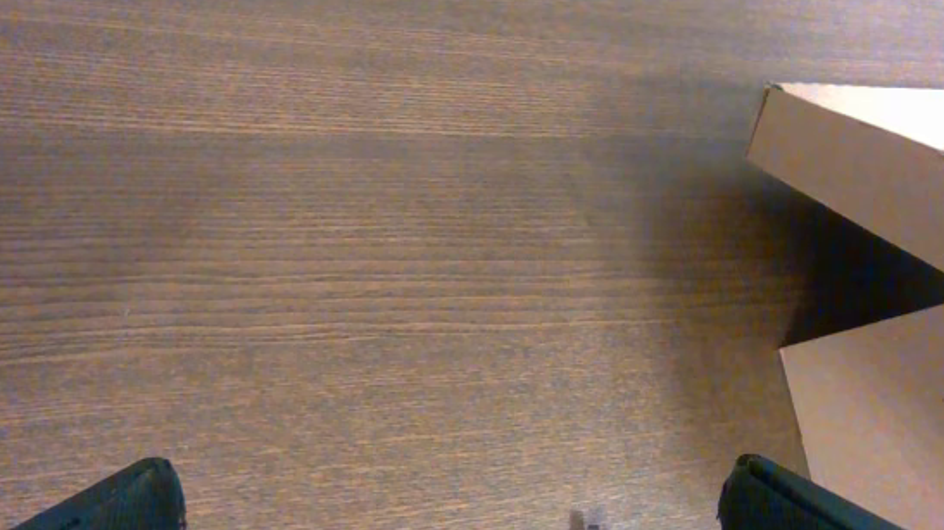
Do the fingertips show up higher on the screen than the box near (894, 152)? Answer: No
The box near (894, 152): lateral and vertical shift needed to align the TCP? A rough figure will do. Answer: Right 7 in / up 1 in
